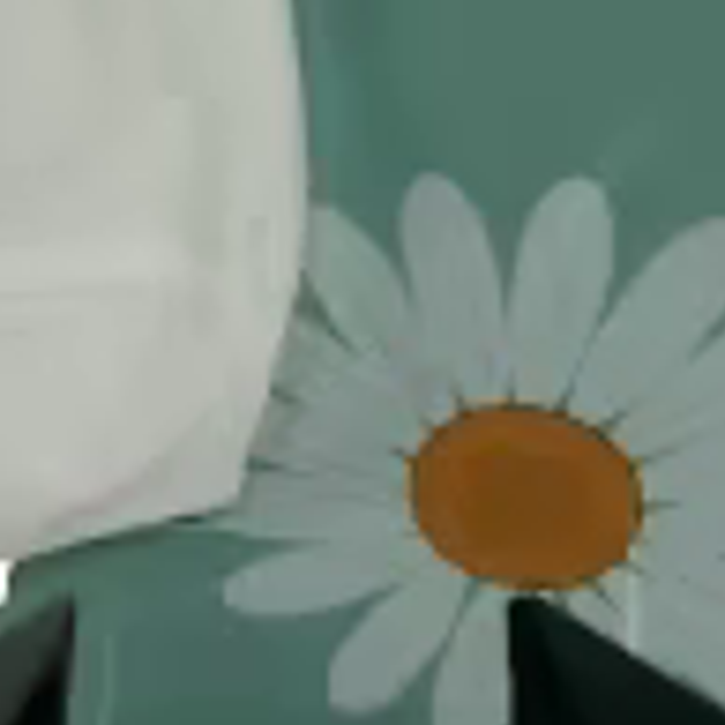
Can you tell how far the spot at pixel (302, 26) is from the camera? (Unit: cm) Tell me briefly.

About 26.3 centimetres.

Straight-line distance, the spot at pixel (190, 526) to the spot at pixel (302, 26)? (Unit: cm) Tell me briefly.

The distance is about 10.0 centimetres.

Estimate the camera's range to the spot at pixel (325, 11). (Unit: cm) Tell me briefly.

Close to 26.1 centimetres.

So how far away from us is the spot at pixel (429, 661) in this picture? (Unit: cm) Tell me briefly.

Its depth is about 31.8 centimetres.

